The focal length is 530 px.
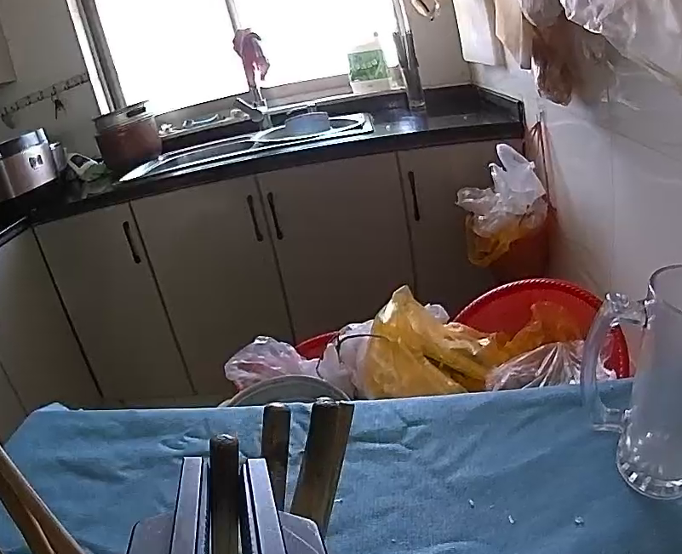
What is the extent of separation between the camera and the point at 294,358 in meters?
0.860

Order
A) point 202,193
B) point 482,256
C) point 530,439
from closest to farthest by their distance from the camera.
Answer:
point 530,439, point 482,256, point 202,193

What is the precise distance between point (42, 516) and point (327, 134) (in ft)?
4.454

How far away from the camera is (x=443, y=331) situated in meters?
0.814

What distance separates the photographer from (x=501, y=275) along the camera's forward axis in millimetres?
1201

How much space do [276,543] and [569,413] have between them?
40.7 centimetres

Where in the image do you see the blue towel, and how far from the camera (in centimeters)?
(481,516), 34.0 centimeters

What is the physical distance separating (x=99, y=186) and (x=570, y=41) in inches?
53.89

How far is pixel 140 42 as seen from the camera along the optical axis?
70.42 inches

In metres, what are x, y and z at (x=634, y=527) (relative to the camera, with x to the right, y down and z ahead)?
(0.223, 0.164, 0.302)

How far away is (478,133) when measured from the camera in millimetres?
1253

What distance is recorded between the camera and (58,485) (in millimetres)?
399

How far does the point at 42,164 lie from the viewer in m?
1.419

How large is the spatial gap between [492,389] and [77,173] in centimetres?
164.5

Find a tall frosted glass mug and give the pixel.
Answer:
[668, 380]

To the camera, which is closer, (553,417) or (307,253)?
(553,417)

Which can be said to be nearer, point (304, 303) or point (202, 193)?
point (202, 193)

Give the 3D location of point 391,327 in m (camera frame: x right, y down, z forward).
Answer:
(0.074, 0.071, 0.758)

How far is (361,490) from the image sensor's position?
377 millimetres
